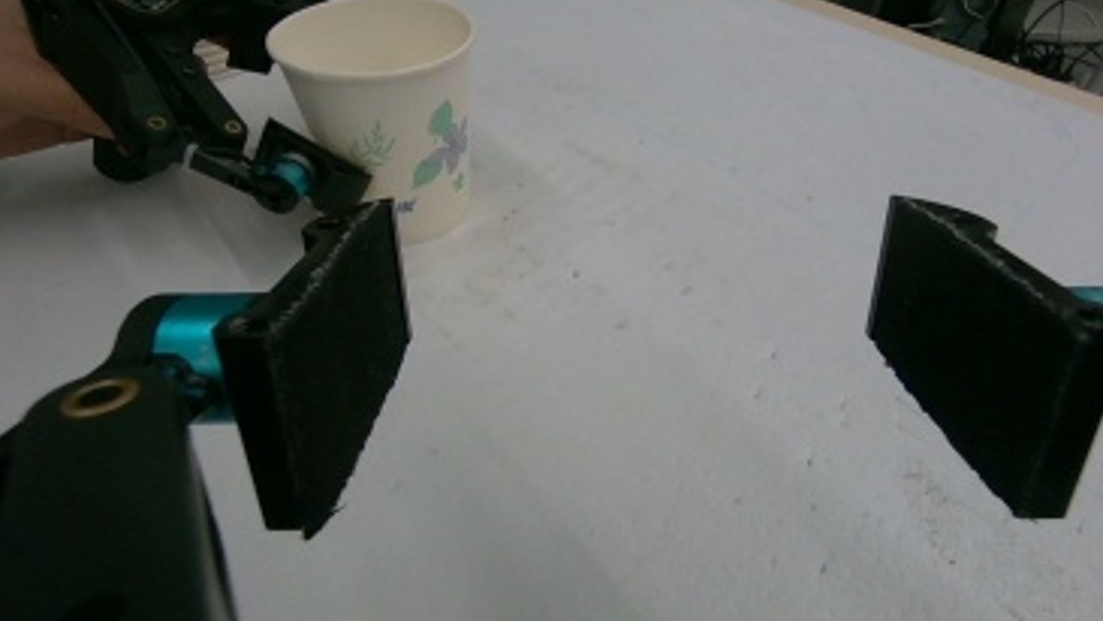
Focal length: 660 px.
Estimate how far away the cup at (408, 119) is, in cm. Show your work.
Real size ~ 5.7 cm
Edge pixels: (305, 119), (468, 119)
Size in pixels = 468 - 305 = 163 px
Distance = focal length * real size / size in pixels = 660 * 5.7 / 163 = 23.1 cm
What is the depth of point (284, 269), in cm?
26.2
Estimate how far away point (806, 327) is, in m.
0.245
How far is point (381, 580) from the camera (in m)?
0.176
